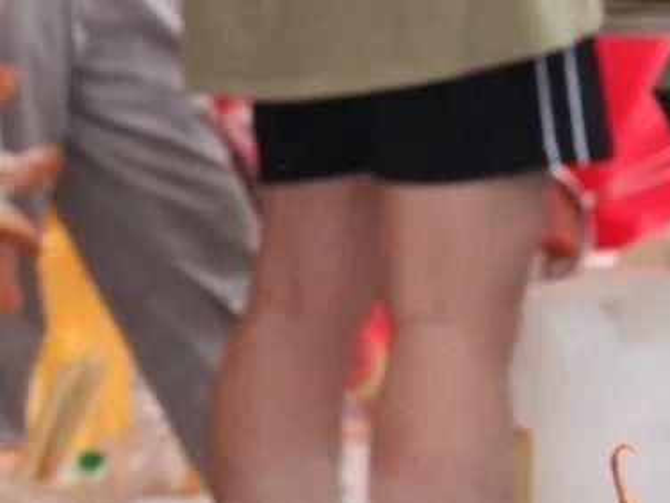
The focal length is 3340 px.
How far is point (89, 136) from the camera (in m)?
4.380
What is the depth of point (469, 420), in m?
3.580
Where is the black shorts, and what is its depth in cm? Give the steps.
Location: (444, 125)
Edge pixels: (259, 147), (604, 107)
Size in pixels = sqrt((604 - 259)**2 + (147 - 107)**2) = 347 px
Actual size ~ 36.4 cm
Distance = focal length * actual size / size in pixels = 3340 * 36.4 / 347 = 350.4 cm
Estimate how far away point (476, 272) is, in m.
3.541
